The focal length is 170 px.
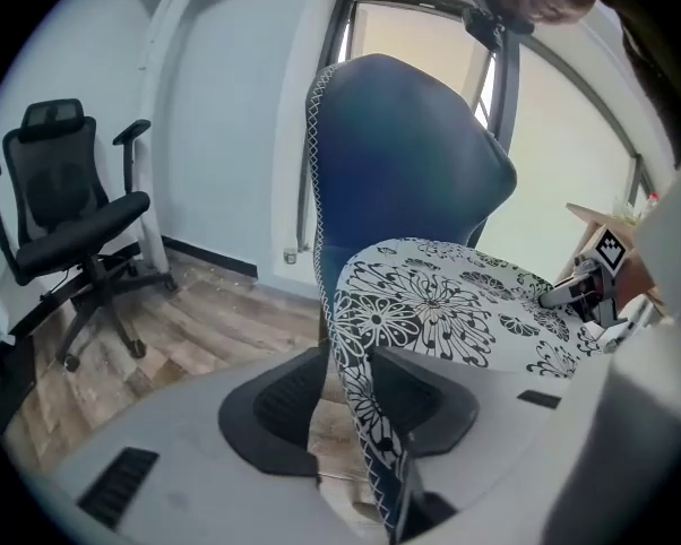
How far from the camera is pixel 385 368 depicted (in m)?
0.083

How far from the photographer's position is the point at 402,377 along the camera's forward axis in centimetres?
7.1

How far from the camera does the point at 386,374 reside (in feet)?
0.268

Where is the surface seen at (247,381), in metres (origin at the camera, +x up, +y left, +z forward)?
(-0.047, 0.040, 0.061)

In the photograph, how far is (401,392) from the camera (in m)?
0.072

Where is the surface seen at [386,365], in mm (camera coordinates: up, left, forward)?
(-49, -24, 82)

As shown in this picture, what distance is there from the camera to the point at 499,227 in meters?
0.717

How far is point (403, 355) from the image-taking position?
81 mm

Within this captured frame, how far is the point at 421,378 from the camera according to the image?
62 millimetres

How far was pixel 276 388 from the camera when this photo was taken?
0.065 metres

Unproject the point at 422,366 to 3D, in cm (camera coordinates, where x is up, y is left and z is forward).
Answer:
(-4.5, -3.8, 7.0)

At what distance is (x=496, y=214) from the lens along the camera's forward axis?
2.229 ft
